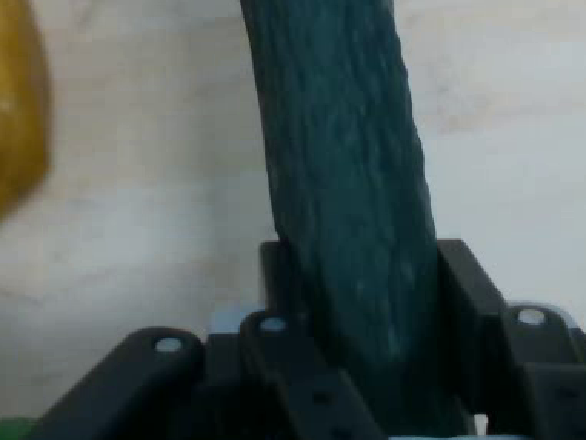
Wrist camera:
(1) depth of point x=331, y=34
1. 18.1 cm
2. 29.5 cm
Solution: 1. 18.1 cm
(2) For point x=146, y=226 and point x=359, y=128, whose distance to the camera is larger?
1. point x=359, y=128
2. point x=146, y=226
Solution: 2. point x=146, y=226
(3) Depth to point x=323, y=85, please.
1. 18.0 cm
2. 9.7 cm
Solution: 1. 18.0 cm
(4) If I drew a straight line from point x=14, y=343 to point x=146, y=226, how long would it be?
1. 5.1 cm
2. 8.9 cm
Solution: 1. 5.1 cm
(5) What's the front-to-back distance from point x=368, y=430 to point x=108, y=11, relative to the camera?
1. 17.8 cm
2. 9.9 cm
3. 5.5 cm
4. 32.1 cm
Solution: 1. 17.8 cm
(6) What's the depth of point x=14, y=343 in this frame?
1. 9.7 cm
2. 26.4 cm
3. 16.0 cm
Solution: 2. 26.4 cm
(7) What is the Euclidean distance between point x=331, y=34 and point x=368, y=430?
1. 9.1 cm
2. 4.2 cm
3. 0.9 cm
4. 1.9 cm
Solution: 1. 9.1 cm
